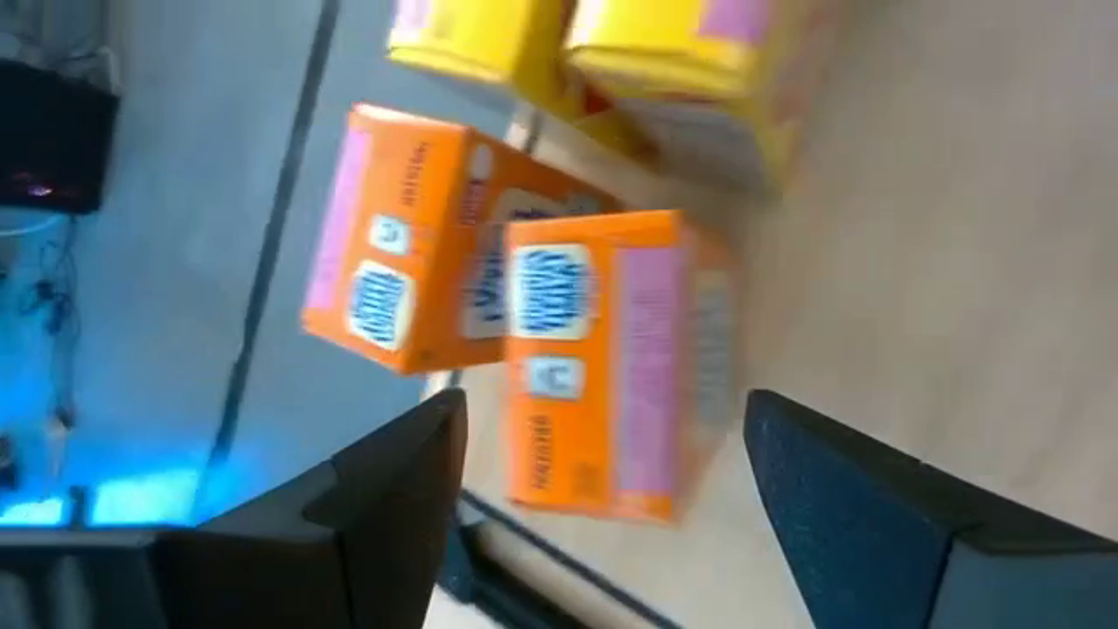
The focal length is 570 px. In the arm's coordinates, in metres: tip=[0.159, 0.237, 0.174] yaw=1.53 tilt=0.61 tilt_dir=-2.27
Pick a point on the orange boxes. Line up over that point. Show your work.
Orange boxes: at (594, 378)
Spot straight below the gripper: (627, 413)
Gap right in the picture ~ -0.007 m
Gap up in the picture ~ 0.007 m
Picture right, in the arm's axes = (cos(yaw), sin(yaw)) = (cos(1.53), sin(1.53)) = (0.041, 0.999)
Picture up, in the arm's axes = (-sin(yaw), cos(yaw)) = (-0.999, 0.041)
Move = gap right * picture right + gap up * picture up = -0.007 * (0.041, 0.999) + 0.007 * (-0.999, 0.041) = (-0.007, -0.007) m
New position = tip + move = (0.159, 0.237) + (-0.007, -0.007) = (0.152, 0.230) m
Distance to move = sqrt((-0.007)**2 + (-0.007)**2) = 0.010 m
Lined up before the move (within 0.02 m)? 0.010 < 0.02, so yes
